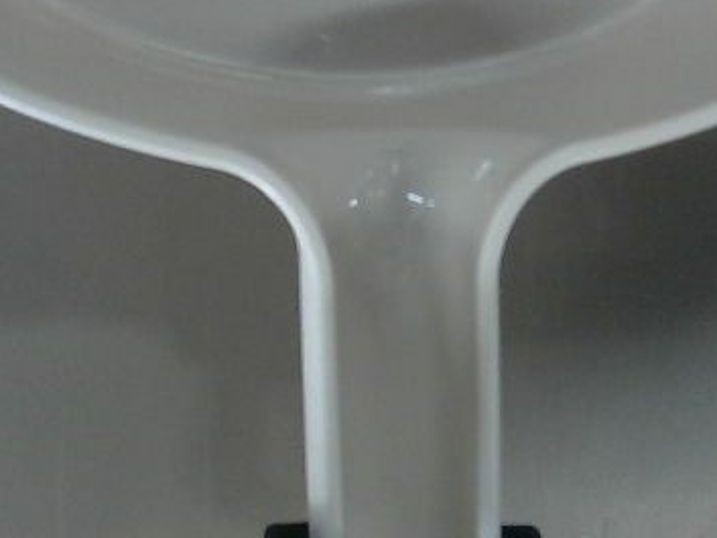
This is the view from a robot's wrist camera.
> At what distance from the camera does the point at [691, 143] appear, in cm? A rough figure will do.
22cm.
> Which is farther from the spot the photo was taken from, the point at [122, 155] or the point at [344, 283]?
The point at [122, 155].
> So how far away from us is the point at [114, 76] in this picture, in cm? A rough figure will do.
17cm.
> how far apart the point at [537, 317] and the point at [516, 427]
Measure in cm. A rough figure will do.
3cm.
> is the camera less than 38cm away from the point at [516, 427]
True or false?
True.
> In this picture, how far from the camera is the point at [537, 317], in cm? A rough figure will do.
23cm.
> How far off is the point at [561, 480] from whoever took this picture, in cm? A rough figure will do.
24cm.
